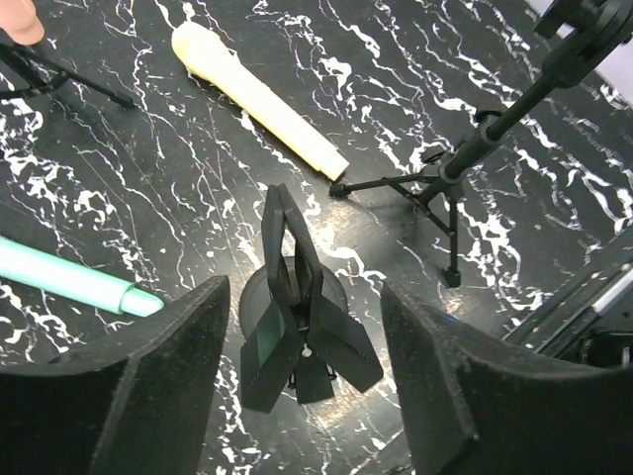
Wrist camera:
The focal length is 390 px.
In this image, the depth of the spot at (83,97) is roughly 17.0 inches.
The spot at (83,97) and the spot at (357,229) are 13.4 inches apart.
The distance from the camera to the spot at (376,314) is 15.7 inches.
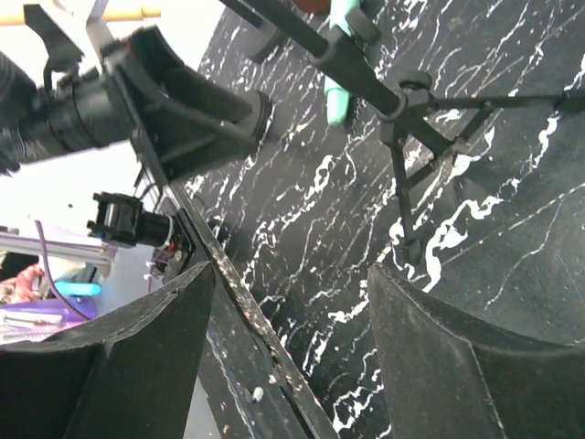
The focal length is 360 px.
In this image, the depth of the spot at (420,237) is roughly 12.1 inches.
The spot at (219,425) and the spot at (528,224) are 16.2 inches apart.
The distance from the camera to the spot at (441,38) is 13.2 inches.
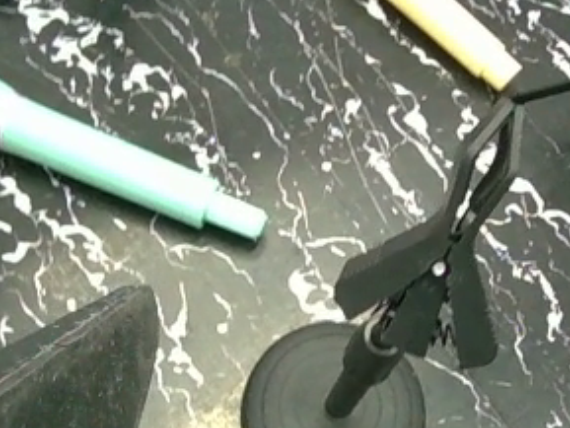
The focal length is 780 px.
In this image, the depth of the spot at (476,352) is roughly 8.7 inches.
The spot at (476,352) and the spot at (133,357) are 4.6 inches apart.
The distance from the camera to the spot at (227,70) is 22.6 inches.
